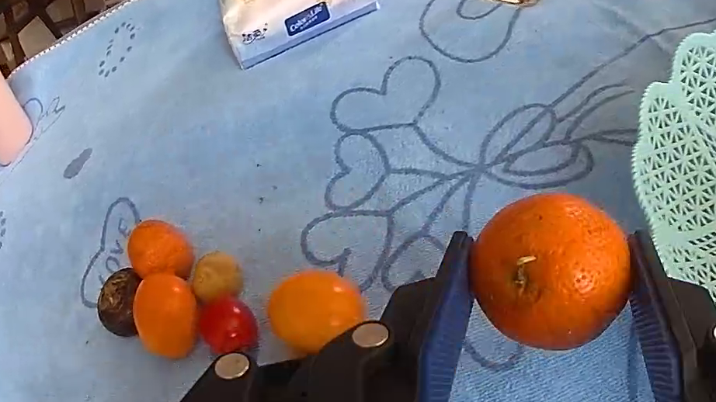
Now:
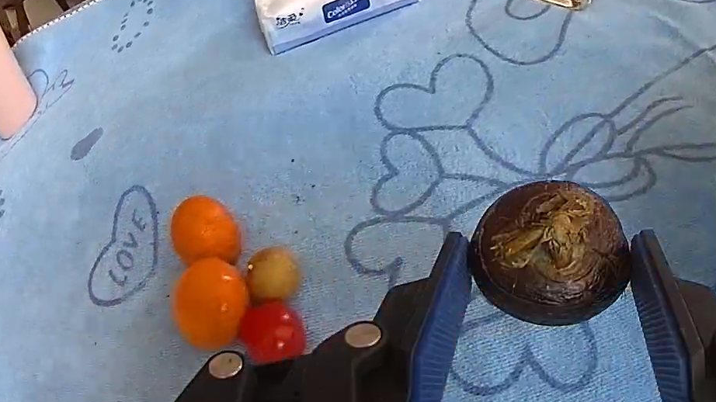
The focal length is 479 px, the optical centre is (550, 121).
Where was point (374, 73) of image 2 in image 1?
[332, 80]
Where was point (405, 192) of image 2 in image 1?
[355, 188]
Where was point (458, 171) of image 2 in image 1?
[403, 166]
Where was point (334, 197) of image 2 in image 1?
[292, 196]
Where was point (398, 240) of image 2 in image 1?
[347, 232]
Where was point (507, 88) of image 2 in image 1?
[453, 85]
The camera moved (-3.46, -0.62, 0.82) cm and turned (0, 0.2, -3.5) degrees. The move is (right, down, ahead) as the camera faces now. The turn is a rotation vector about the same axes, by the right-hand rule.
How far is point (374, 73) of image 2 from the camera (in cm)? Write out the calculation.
Match in image 1: (332, 80)
Lens distortion: too large to triangulate
Estimated depth ≈ 29.1 cm
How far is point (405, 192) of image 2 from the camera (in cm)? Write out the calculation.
Match in image 1: (355, 188)
Lens distortion: too large to triangulate
Estimated depth ≈ 23.1 cm
